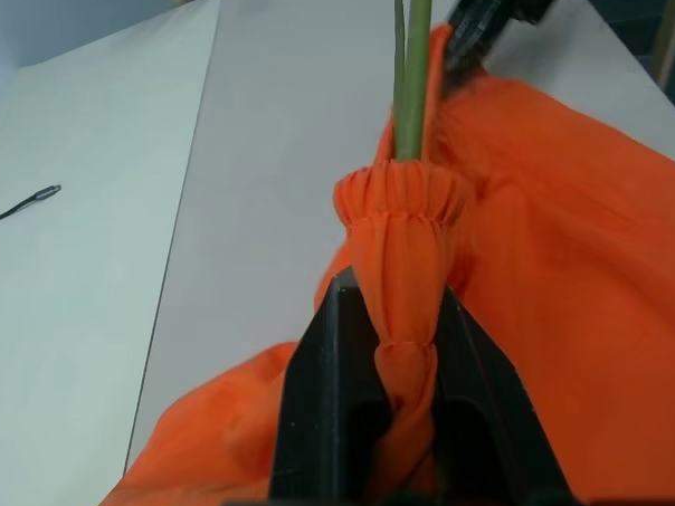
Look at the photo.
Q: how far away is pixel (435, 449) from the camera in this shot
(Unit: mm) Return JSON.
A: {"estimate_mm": 62}
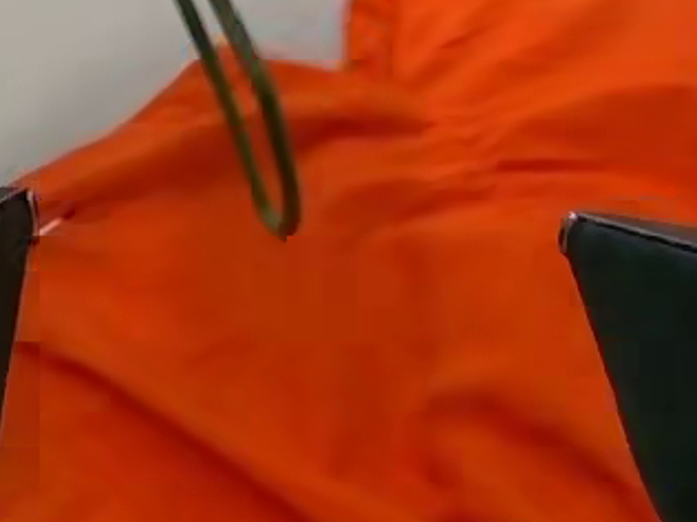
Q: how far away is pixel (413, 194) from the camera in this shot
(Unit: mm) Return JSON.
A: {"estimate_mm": 352}
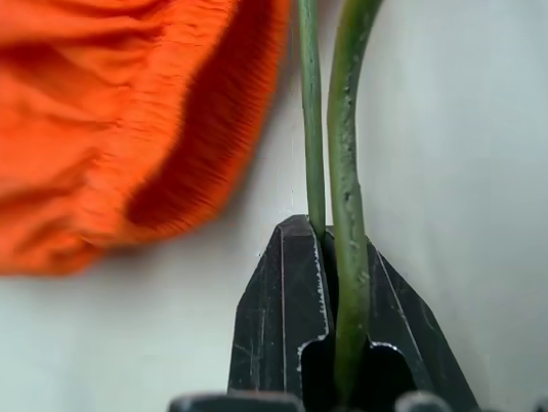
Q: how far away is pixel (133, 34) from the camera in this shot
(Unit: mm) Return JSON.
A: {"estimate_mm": 124}
